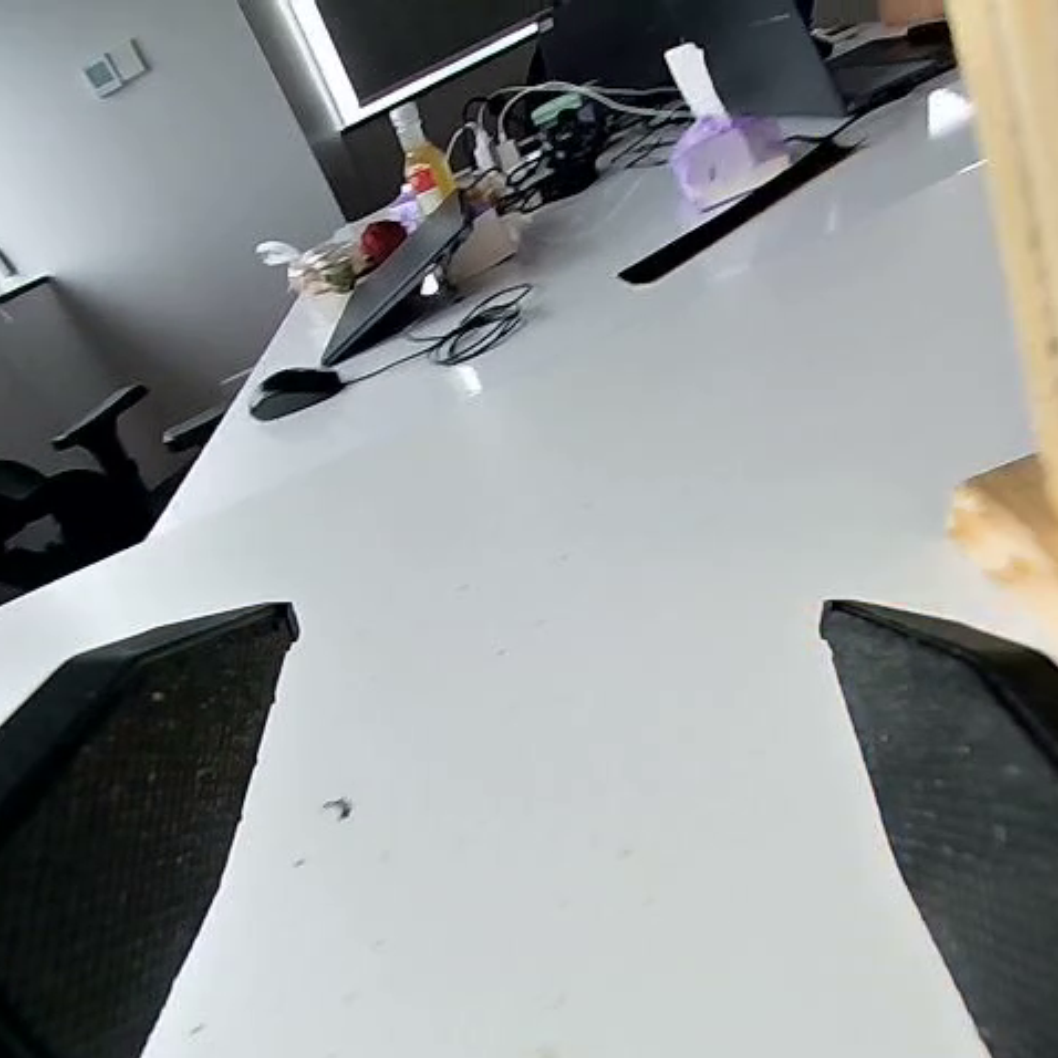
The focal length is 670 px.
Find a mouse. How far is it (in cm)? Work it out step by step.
Pixel: (293, 388)
Opposite edges: (250, 405), (335, 373)
Apparent size = sqrt((335 - 250)^2 + (405 - 373)^2) = 91 px
Physical size: about 10.6 cm
Distance from the camera = focal length * physical size / apparent size = 670 * 10.6 / 91 = 78.0 cm
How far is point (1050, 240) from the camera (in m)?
0.15
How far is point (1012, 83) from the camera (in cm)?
14.2
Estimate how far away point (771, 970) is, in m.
0.17
